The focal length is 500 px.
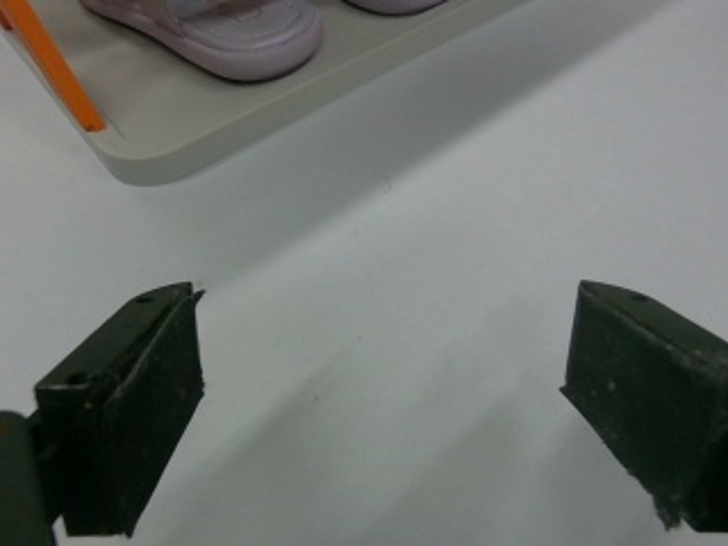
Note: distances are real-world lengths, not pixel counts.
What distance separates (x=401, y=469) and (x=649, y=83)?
0.18m

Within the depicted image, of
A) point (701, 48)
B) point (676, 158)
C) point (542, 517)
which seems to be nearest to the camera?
point (542, 517)

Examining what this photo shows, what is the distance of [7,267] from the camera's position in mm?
153

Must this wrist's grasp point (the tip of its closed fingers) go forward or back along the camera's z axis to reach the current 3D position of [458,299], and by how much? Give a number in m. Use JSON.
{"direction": "forward", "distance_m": 0.027}

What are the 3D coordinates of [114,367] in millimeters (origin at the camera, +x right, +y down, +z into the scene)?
(-32, 12, 62)

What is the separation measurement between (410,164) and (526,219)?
1.75 inches

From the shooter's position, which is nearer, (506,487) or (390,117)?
(506,487)

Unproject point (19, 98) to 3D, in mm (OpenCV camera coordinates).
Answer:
(-153, -77, 212)

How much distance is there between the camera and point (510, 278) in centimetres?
14.5

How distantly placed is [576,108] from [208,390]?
0.553 ft

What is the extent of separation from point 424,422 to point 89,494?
7.8 cm

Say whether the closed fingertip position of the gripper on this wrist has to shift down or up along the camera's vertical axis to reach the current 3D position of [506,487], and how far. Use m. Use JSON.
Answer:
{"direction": "down", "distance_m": 0.040}

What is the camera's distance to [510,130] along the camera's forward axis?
7.31 inches

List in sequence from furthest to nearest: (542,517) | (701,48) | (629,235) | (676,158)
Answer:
1. (701,48)
2. (676,158)
3. (629,235)
4. (542,517)

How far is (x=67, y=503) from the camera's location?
0.195ft

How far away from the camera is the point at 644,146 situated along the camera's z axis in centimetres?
17.8

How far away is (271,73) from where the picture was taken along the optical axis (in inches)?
7.44

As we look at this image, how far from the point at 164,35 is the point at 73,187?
0.08m

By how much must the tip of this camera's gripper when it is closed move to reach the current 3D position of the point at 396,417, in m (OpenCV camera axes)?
(0.003, 0.028, 0.007)

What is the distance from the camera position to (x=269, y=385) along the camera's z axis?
126mm

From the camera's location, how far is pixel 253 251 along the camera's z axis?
0.15m

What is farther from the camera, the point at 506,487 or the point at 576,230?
the point at 576,230

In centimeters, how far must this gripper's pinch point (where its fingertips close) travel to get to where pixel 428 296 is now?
3.1

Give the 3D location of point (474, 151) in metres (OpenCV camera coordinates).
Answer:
(0.039, -0.044, 0.179)

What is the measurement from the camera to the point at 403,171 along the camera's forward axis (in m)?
0.17

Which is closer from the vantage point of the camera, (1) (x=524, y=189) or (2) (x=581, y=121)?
(1) (x=524, y=189)

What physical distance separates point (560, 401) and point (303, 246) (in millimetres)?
84
